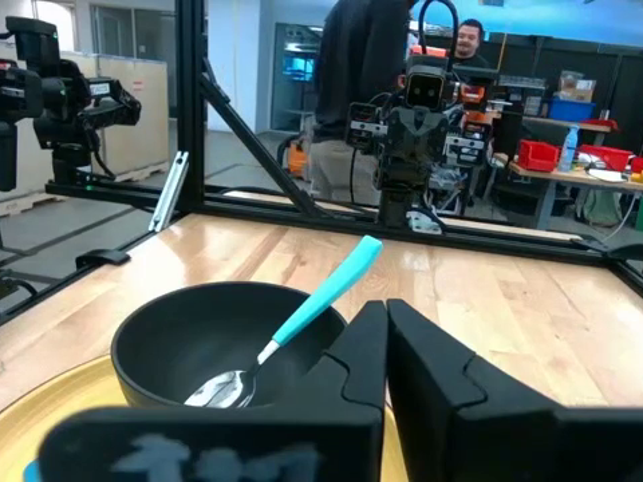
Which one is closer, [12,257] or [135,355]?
[135,355]

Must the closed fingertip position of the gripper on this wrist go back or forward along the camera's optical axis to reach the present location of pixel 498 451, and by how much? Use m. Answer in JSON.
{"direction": "back", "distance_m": 0.065}

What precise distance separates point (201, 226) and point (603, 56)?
432.6 centimetres

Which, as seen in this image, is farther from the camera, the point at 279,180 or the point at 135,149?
the point at 135,149

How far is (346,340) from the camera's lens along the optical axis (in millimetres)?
79

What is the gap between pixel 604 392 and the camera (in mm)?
384

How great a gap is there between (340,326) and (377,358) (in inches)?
9.24

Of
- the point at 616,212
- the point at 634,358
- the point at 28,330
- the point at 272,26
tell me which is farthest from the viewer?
the point at 272,26

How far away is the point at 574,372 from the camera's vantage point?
409 mm

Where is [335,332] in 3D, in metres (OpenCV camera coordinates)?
(0.010, 0.064, 0.302)

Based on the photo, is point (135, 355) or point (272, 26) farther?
point (272, 26)

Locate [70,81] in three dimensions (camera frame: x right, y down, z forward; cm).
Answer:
(-40.2, -25.6, 70.7)

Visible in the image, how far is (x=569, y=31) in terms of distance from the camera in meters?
4.011

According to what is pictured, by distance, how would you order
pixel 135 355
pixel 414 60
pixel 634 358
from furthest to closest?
1. pixel 414 60
2. pixel 634 358
3. pixel 135 355

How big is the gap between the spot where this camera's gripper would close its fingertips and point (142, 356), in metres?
0.236

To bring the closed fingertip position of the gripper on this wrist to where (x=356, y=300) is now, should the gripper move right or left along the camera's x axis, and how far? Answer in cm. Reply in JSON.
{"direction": "right", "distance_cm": 2.8}

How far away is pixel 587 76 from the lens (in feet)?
12.180

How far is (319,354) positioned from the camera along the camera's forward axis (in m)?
0.303

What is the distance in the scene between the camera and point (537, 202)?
2.579m

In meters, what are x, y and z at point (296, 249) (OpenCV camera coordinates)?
(-0.037, 0.013, 0.659)

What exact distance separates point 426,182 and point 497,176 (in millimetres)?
2468

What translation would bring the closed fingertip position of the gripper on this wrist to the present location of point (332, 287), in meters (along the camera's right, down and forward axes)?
(-0.007, 0.016, 0.216)

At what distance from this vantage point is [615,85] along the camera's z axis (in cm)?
368.2

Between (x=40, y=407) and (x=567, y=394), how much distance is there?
0.419 metres

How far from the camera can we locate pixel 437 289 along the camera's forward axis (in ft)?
1.857

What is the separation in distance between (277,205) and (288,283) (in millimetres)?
282

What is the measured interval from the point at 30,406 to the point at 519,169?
2.367 metres
